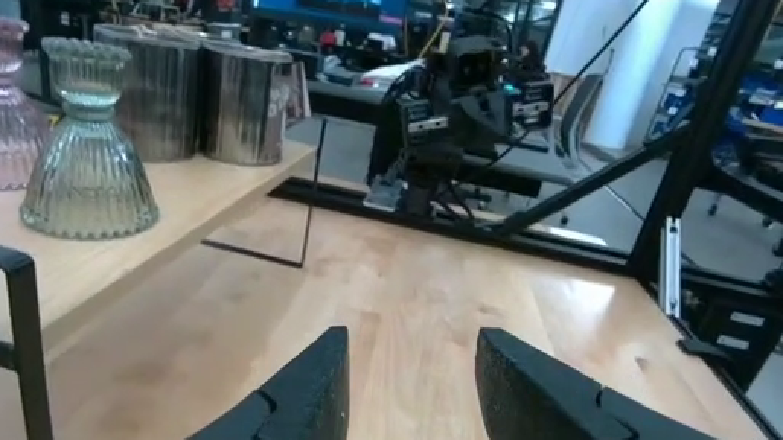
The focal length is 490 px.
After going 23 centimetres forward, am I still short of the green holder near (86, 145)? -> no
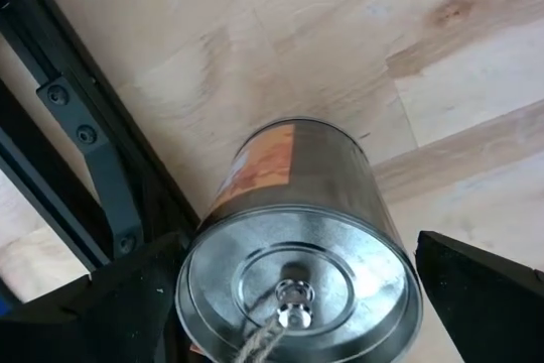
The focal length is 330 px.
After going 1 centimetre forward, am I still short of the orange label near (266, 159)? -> yes
